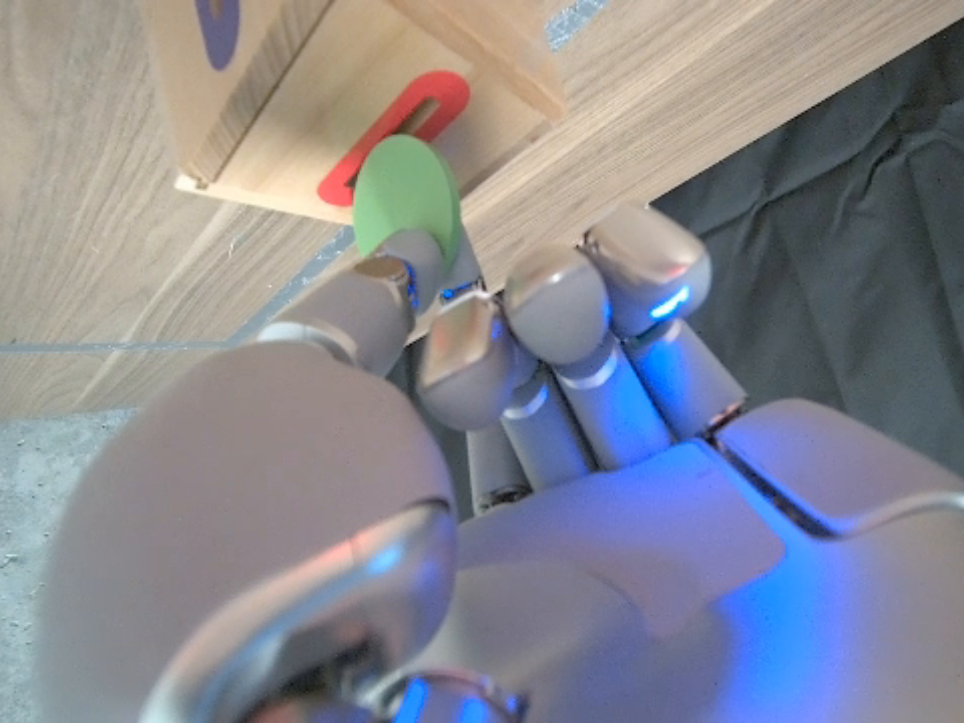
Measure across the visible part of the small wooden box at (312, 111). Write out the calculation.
Actual size ≈ 11.9 cm
Edge pixels: (169, 111), (563, 111)
Apparent size = 563 - 169 = 394 px
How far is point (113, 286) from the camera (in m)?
0.307
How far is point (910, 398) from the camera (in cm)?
41.1
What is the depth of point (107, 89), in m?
0.185
